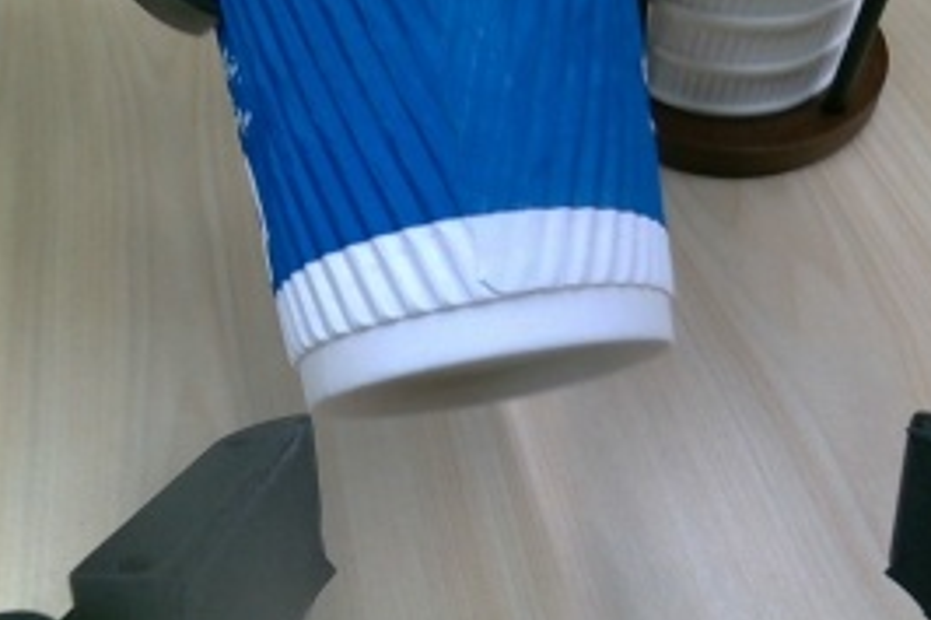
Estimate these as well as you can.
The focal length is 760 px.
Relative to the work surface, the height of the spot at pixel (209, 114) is 0 millimeters.
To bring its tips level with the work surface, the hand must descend 78 millimeters.
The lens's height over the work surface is 179 millimeters.
